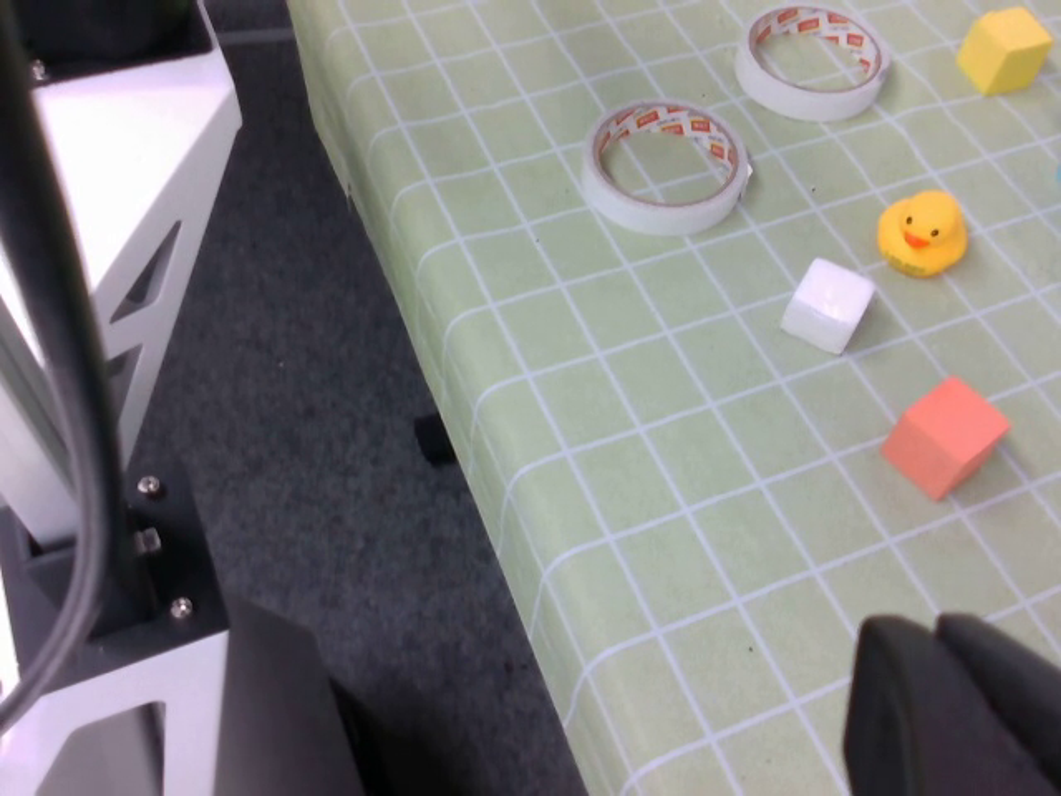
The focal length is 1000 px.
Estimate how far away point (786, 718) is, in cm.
42.4
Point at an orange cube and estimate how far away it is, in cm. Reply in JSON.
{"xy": [945, 433], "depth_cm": 45.9}
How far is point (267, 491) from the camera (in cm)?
122.5
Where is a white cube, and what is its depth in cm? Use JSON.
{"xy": [829, 304], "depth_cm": 50.7}
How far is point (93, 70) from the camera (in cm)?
54.4
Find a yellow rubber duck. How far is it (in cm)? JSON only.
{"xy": [924, 231], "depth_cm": 52.9}
